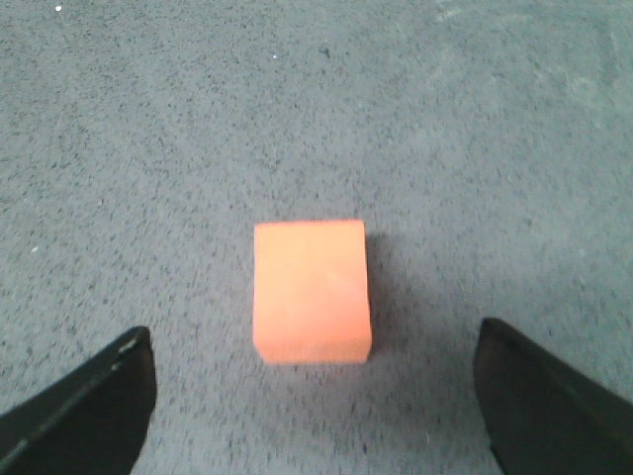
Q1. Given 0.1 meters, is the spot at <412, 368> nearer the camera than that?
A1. No

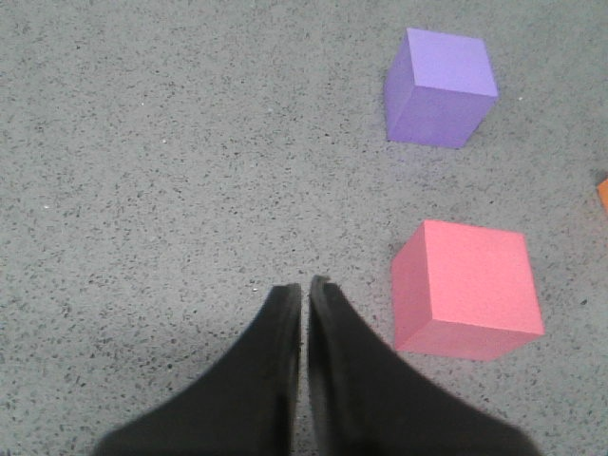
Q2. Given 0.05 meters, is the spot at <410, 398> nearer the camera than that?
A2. No

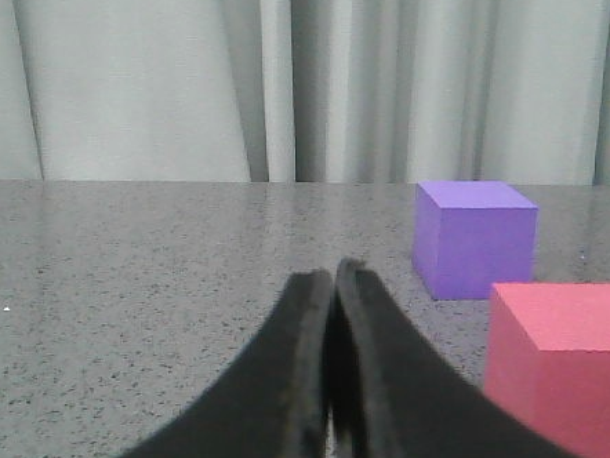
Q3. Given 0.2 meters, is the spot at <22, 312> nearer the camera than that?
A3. No

